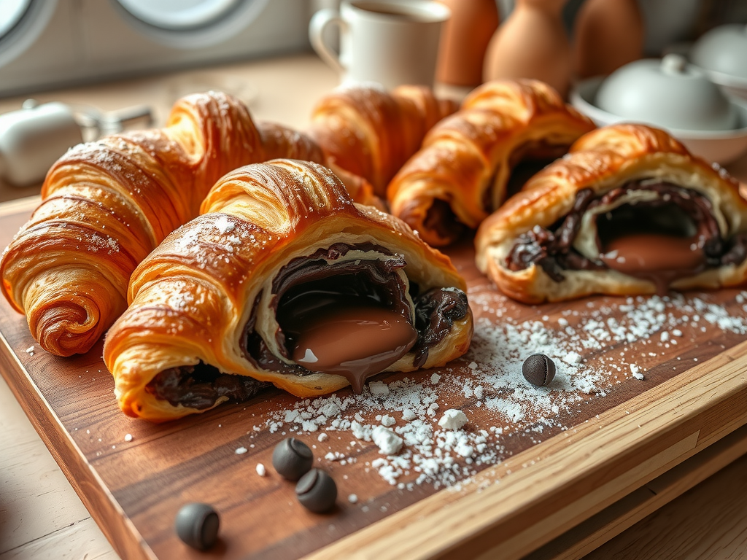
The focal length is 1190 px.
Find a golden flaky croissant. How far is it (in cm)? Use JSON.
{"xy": [280, 297], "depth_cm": 44.3}
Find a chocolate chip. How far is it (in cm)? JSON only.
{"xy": [197, 525], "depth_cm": 37.5}
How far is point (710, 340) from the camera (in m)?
0.494
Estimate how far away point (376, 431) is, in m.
0.426
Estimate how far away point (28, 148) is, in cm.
57.8
